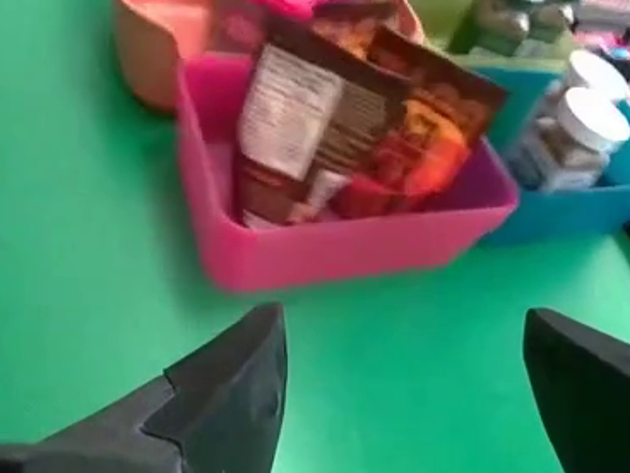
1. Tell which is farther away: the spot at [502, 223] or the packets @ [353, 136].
the spot at [502, 223]
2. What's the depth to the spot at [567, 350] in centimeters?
8.5 centimetres
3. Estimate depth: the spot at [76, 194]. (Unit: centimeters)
32.0 centimetres
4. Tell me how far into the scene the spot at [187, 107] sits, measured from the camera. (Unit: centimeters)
29.4 centimetres
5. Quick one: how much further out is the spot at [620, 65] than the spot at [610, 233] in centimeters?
141.2 centimetres
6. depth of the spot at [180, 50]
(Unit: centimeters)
32.2 centimetres
